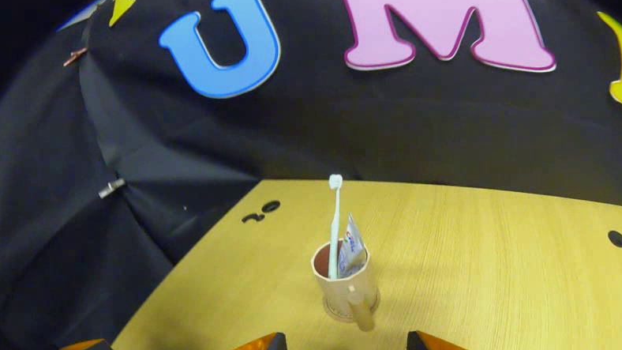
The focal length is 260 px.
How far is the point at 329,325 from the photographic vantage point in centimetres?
31.6

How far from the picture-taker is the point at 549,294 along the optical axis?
0.712ft

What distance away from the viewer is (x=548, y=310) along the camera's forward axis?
0.640 feet

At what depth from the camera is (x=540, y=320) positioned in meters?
0.188

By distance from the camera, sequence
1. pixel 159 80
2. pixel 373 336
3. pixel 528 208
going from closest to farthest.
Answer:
pixel 373 336
pixel 528 208
pixel 159 80

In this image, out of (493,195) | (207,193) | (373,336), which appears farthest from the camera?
(207,193)

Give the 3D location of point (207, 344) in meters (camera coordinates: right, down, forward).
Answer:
(-0.202, 0.324, 0.331)

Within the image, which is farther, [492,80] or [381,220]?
[381,220]

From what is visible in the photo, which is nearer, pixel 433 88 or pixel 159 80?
pixel 433 88

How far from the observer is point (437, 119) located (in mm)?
427

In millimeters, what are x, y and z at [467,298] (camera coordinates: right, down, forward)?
(234, 199, 283)

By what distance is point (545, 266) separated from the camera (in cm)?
26.5

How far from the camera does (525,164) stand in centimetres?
38.8

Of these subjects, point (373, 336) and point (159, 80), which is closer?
point (373, 336)

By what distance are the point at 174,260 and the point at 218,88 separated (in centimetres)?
81.2

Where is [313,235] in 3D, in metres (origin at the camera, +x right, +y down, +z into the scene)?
(0.005, 0.147, 0.531)

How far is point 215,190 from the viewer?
32.18 inches

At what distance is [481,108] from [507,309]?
15.04 inches

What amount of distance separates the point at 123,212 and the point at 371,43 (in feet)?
3.115

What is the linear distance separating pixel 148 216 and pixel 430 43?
1008 millimetres

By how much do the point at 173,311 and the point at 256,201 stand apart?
42.5 cm

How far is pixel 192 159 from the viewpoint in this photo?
2.447 ft

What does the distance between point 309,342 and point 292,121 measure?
49.6 cm
